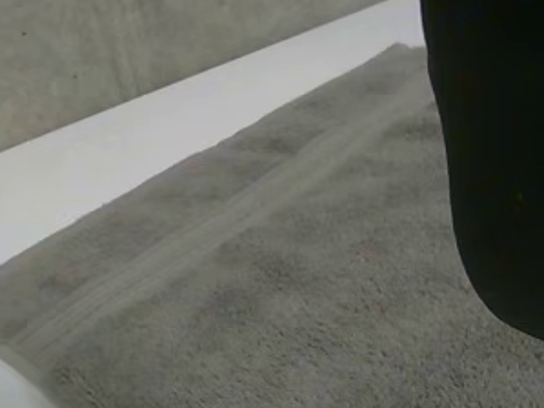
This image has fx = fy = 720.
[INFO] Distance (the spot at pixel (190, 292), the towel at (193, 308)) (mm): 14
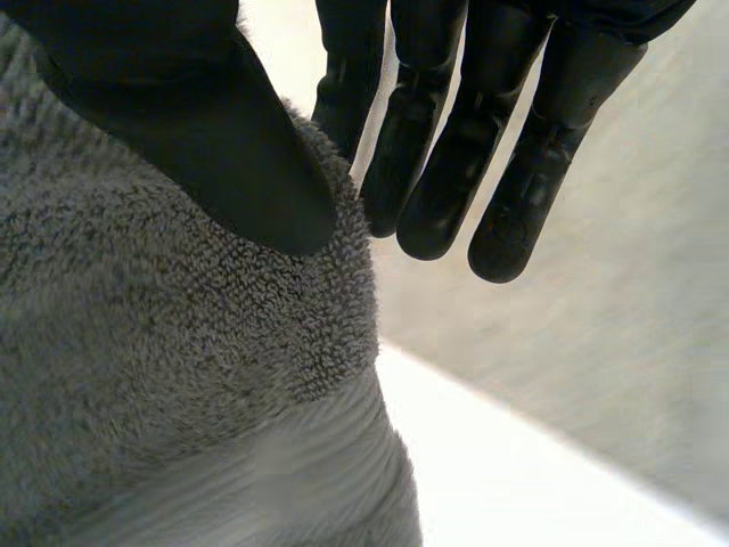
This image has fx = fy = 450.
[INFO] Distance (the spot at pixel (546, 406), the spot at pixel (294, 90)) (mm): 724
